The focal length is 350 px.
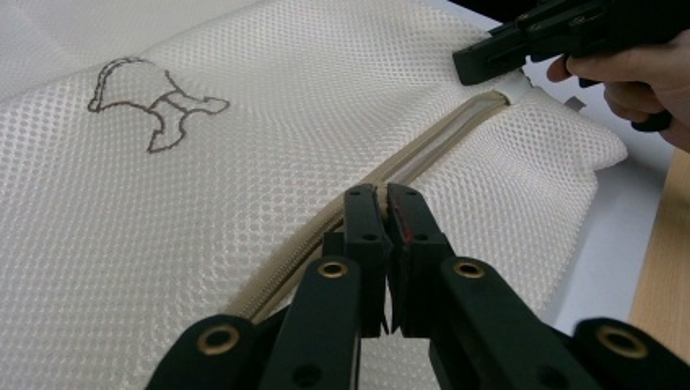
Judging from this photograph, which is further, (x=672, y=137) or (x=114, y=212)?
(x=672, y=137)

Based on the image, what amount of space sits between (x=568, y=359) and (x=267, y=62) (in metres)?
0.25

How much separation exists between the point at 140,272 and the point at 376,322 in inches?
4.80

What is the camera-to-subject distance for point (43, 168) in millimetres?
179

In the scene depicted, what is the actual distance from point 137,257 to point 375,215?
127 mm

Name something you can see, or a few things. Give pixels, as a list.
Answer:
- tan zipper [423, 150]

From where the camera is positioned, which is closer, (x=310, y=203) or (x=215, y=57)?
(x=310, y=203)

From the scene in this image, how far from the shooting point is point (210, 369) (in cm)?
5.4

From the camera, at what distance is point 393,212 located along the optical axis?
9.7 cm

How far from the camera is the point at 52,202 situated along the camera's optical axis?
0.18 metres

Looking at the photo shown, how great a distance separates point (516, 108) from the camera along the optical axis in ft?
0.71

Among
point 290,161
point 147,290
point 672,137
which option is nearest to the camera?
point 147,290

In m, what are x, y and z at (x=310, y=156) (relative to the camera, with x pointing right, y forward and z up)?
(-0.018, 0.182, 0.020)

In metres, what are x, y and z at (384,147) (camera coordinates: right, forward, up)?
(0.021, 0.189, 0.026)

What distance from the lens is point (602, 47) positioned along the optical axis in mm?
197

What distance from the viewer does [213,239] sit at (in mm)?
150

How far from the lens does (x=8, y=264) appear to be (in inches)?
6.41

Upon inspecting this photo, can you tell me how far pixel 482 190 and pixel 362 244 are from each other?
0.377 feet
